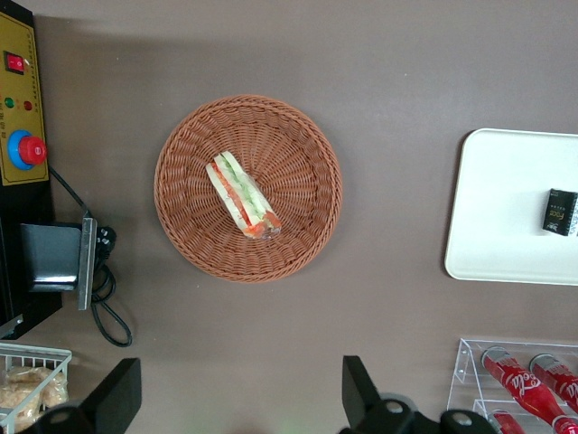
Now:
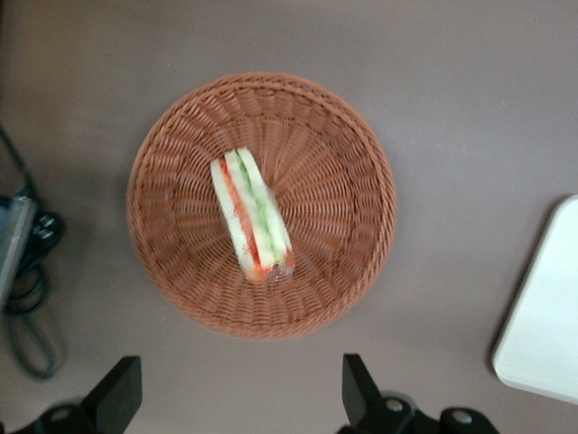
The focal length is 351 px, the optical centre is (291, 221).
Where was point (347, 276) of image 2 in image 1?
[319, 224]
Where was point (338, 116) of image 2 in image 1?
[284, 114]
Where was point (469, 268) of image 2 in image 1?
[410, 201]
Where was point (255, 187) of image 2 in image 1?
[238, 176]
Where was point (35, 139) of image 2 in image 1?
[83, 178]
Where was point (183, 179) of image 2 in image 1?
[190, 182]
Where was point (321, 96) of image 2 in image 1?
[269, 103]
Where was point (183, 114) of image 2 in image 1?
[180, 137]
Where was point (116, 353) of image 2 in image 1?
[172, 317]
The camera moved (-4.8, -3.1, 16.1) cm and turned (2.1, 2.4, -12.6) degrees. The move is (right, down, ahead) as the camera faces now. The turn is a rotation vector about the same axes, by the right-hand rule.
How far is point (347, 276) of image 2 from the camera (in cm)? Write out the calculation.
Match in image 1: (319, 224)
Lens distortion: small
Without the rotation = (319, 224) rotated by (-2.1, -2.4, 12.6) degrees = (302, 241)
Shift in x = 302 − 347 = -45 px
Pixels from centre = 302 − 291 = 11 px
Depth = (focal length × move right − pixels from centre × move ahead) / shift = (351 × (-4.8) − 11 × 16.1) / (-45) = (-1684.8 − 177.1) / (-45) = -1861.9 / (-45) = 41.4 cm
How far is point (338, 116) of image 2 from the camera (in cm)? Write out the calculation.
Match in image 1: (284, 114)
Lens distortion: small
Without the rotation = (284, 114) rotated by (-2.1, -2.4, 12.6) degrees = (291, 127)
Shift in x = 291 − 338 = -47 px
Pixels from centre = 291 − 291 = 0 px
Depth = (focal length × move right − pixels from centre × move ahead) / shift = (351 × (-4.8) − 0 × 16.1) / (-47) = (-1684.8 − 0) / (-47) = -1684.8 / (-47) = 35.8 cm
